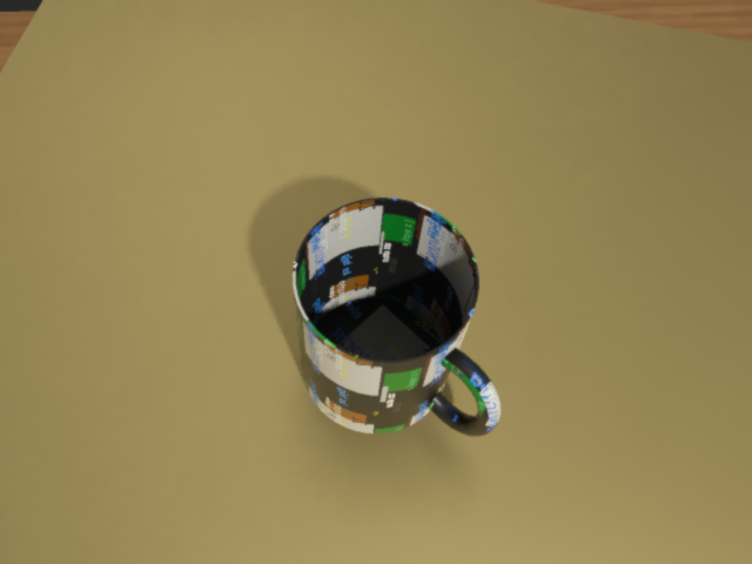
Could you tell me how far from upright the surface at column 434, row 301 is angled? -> about 1°
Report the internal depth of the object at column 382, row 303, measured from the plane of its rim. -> about 0.098 m
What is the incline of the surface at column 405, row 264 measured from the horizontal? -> about 89°
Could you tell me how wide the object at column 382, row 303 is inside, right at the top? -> about 0.077 m
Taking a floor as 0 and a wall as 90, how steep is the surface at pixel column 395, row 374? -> about 90°
